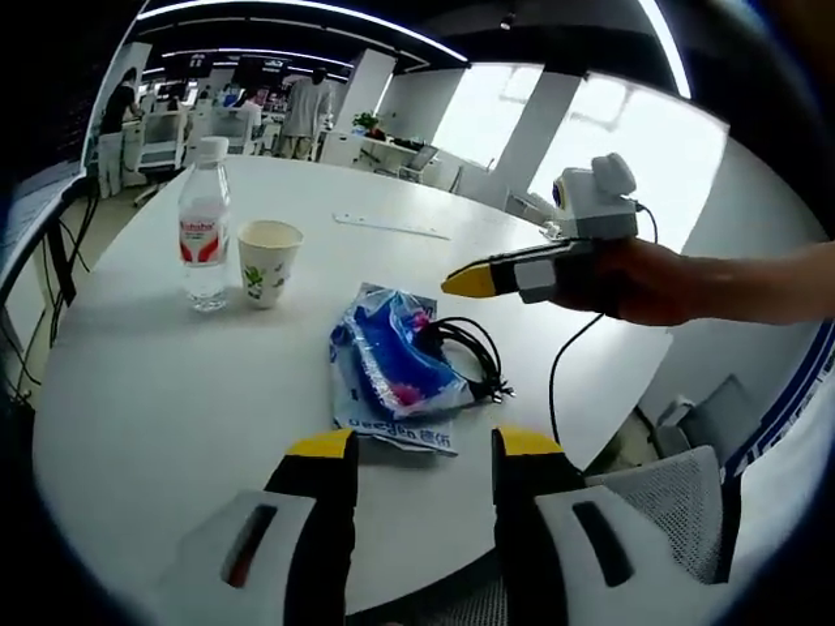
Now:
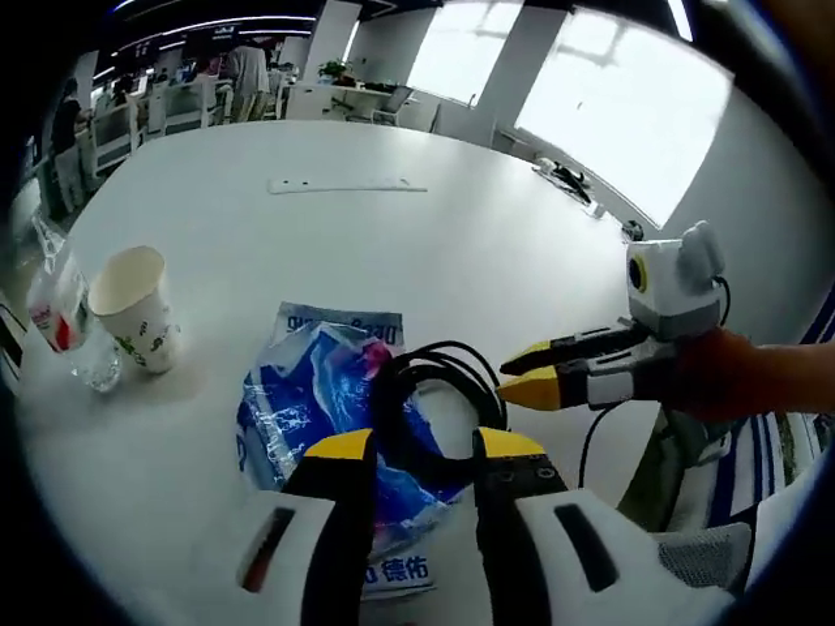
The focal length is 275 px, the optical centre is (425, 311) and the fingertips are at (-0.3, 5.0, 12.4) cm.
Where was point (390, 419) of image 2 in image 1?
[430, 351]
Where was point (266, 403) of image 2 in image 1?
[358, 330]
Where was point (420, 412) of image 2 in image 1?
[446, 357]
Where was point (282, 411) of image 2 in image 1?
[367, 337]
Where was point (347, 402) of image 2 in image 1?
[405, 338]
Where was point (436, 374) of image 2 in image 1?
[456, 338]
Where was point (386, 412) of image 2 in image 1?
[428, 350]
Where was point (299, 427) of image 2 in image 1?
[379, 347]
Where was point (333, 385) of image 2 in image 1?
[399, 328]
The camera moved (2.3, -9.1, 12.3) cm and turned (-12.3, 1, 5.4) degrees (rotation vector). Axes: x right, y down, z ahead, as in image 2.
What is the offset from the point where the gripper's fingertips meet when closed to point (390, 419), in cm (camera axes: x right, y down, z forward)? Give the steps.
Match in image 1: (430, 351)
Lens distortion: small
With the camera's turn undone = (430, 351) rotated by (12.3, -1, -5.4) degrees = (426, 291)
Parallax in y = 291 − 419 = -128 px
Pixels from centre = 291 − 311 = -20 px
Depth = (focal length × move down − pixels from centre × move ahead) / parallax = (275 × (-9.1) − (-20) × 12.3) / (-128) = (-2502.5 − (-246)) / (-128) = -2256.5 / (-128) = 17.6 cm
Right of the camera ≈ -2.4 cm
Down from the camera ≈ 7.4 cm
From the fingertips = (right, down, depth) − fingertips = (-2.4, 7.4, 17.6) − (-0.3, 5.0, 12.4) = (-2.1, 2.4, 5.2) cm
Between the fingers? no
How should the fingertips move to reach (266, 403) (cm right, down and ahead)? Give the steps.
Match in image 1: (358, 330)
Lens distortion: too large to triangulate
Depth ≈ 14.0 cm
Right of the camera ≈ -9.6 cm
Down from the camera ≈ 5.6 cm
From the fingertips = (right, down, depth) − fingertips = (-9.6, 5.6, 14.0) − (-0.3, 5.0, 12.4) = (-9.3, 0.6, 1.6) cm
Between the fingers? no
